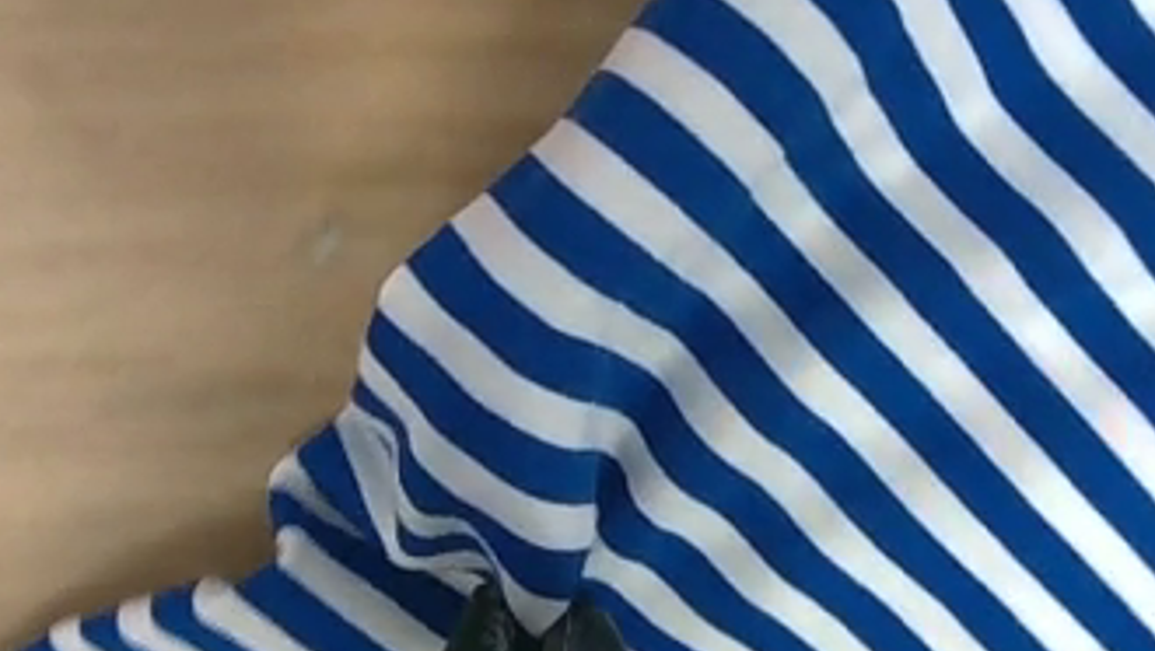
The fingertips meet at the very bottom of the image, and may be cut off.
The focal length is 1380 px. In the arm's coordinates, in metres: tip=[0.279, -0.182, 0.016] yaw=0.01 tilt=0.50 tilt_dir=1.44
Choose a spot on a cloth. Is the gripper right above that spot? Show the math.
Cloth: at (1069, 337)
Going straight down, the gripper lands at: (538, 615)
Offset right in the picture ≈ 0.053 m
Offset up in the picture ≈ 0.032 m
Picture right, in the arm's axes = (cos(yaw), sin(yaw)) = (cos(0.01), sin(0.01)) = (1.000, 0.010)
Picture up, in the arm's axes = (-sin(yaw), cos(yaw)) = (-0.010, 1.000)
Move = offset right × picture right + offset up × picture up = 0.053 × (1.000, 0.010) + 0.032 × (-0.010, 1.000) = (0.053, 0.033) m
Goal = tip + move = (0.279, -0.182) + (0.053, 0.033) = (0.332, -0.149) m
Length of the move = √(0.053² + 0.033²) = 0.062 m
Lined up (within 0.02 m)? 0.062 ≥ 0.02, so no
